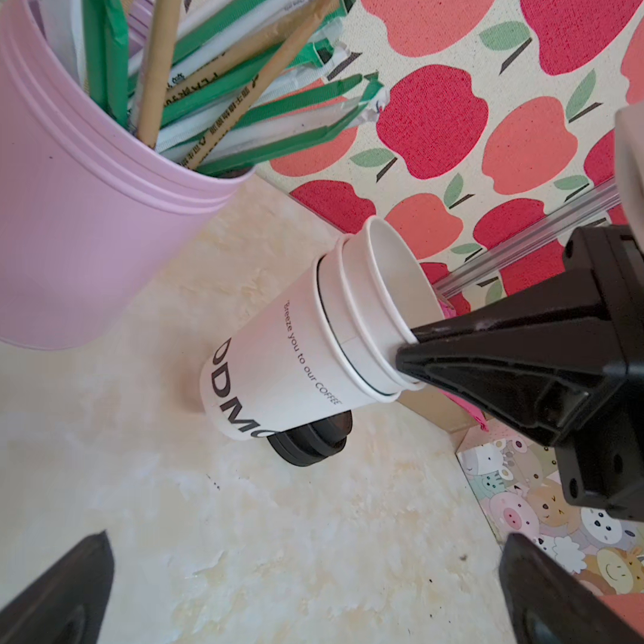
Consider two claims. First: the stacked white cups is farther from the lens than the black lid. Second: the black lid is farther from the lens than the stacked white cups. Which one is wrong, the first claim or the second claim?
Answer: the first claim
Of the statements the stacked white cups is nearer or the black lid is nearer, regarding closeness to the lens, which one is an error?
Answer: the black lid is nearer
